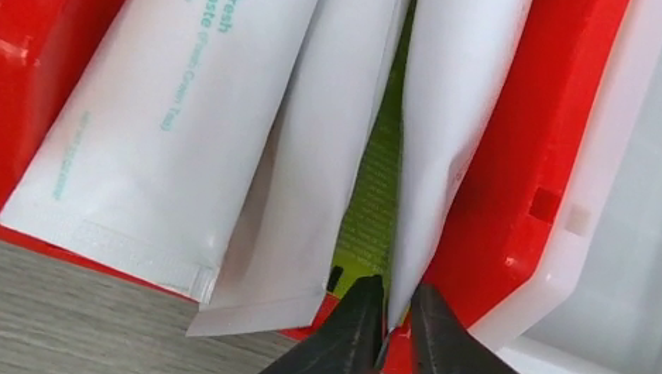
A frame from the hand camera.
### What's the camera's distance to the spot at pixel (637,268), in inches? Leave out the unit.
8.9

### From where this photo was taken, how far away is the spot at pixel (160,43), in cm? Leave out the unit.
13.0

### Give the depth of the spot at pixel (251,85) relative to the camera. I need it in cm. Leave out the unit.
13.0

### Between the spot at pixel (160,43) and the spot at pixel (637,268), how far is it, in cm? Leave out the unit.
19.3

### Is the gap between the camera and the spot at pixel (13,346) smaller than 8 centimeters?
no

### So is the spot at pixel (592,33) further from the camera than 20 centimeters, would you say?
no

